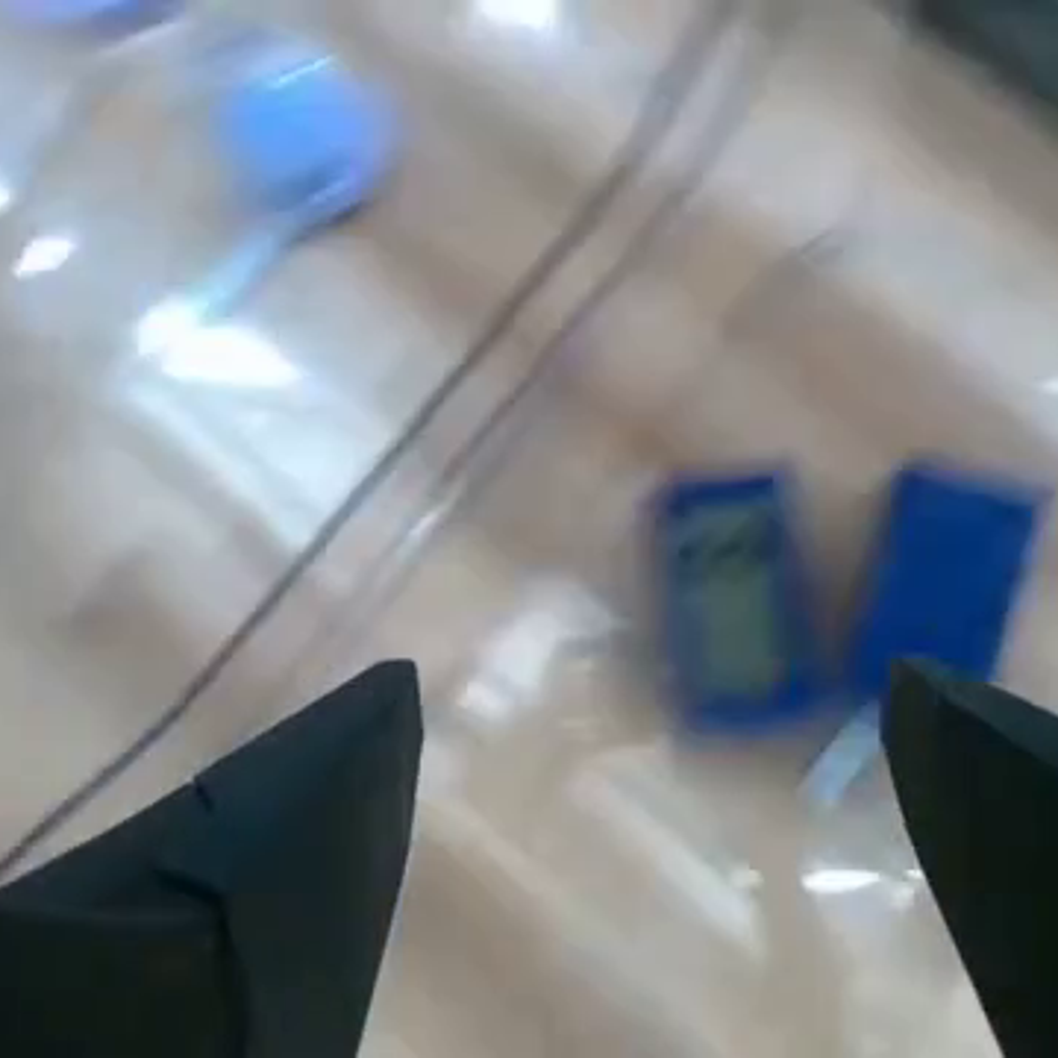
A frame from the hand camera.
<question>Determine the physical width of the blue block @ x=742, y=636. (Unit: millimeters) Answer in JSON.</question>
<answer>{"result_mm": 38}</answer>
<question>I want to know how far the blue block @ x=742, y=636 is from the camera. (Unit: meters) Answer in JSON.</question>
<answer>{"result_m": 0.232}</answer>
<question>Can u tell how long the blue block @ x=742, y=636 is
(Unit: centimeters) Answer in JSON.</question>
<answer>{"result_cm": 6.3}</answer>
